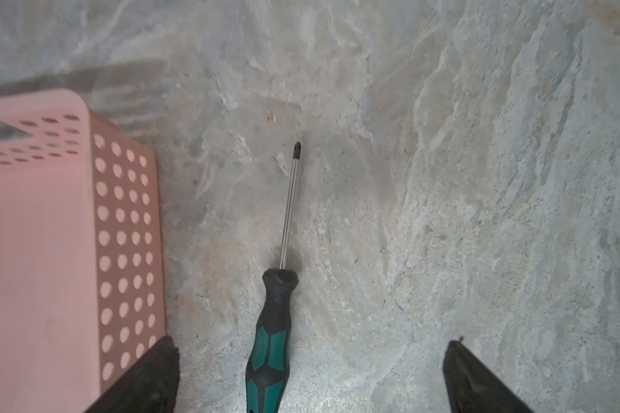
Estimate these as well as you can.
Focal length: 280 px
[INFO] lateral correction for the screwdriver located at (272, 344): left
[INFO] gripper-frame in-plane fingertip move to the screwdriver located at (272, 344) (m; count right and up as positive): (-0.035, -0.098)
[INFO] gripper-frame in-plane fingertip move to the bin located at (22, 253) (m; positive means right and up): (-0.262, -0.069)
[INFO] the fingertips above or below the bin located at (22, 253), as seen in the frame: below
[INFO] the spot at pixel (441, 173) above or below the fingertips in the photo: above
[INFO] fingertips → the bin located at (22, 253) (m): 0.303
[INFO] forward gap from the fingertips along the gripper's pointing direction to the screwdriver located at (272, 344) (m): 0.073
